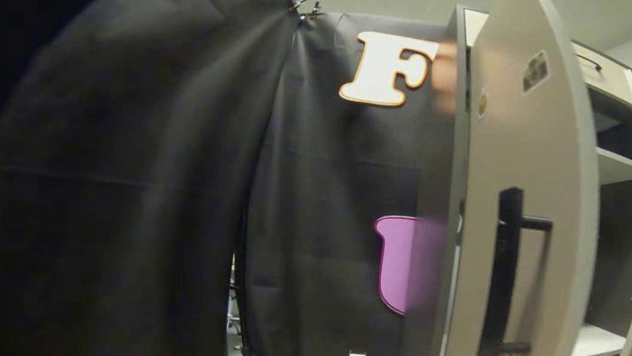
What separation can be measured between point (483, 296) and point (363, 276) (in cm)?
46.9

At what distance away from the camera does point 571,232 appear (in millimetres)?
109

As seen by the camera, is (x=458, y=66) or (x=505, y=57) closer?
(x=505, y=57)

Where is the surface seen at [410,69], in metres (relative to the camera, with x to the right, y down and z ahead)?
(0.239, -0.361, 0.741)

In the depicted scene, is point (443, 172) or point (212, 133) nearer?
point (443, 172)

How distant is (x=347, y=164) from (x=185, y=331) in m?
0.57

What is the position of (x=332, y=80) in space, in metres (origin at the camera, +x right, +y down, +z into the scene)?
(0.030, -0.314, 0.781)

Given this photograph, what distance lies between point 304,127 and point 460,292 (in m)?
0.59

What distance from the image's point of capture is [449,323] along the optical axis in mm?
298

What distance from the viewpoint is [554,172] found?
13.8cm

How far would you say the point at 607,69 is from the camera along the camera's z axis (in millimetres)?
329

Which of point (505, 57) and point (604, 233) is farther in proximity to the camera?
point (604, 233)

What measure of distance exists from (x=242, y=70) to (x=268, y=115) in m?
0.17

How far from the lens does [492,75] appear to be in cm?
27.7

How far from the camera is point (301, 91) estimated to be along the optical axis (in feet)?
2.56

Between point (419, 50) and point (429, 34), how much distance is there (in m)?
0.09

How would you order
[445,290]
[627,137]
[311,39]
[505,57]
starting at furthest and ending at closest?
[311,39]
[627,137]
[445,290]
[505,57]

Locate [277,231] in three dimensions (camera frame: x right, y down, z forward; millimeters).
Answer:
(-96, 141, 689)

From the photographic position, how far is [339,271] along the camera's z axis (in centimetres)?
67.4

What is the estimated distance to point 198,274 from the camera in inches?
20.55

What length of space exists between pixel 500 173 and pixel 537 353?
187 millimetres

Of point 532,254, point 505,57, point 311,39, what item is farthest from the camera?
point 311,39

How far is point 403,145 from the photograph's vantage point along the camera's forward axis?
2.323 feet
